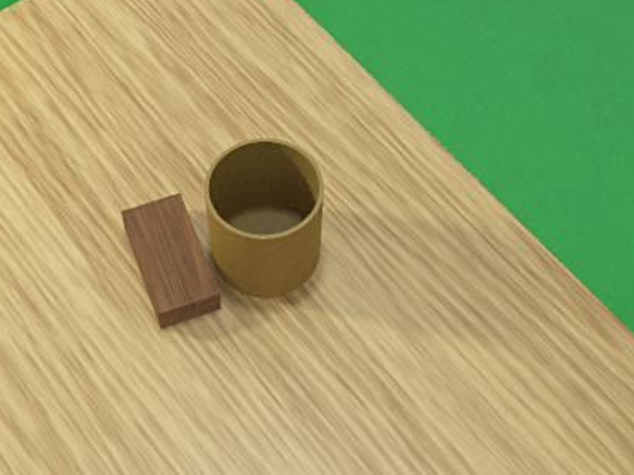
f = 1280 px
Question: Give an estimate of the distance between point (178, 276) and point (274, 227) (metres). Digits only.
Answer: 0.10

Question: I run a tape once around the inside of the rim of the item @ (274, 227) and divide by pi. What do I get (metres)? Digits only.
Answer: 0.08

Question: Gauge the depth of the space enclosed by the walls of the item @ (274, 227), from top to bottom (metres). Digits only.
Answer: 0.09

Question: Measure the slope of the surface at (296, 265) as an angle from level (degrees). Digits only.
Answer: 89

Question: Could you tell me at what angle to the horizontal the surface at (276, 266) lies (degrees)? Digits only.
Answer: 90

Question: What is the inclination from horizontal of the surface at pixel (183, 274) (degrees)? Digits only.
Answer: 0

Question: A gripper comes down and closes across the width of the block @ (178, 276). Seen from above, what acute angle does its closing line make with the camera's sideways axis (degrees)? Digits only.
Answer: 24

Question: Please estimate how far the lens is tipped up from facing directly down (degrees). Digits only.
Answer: 30

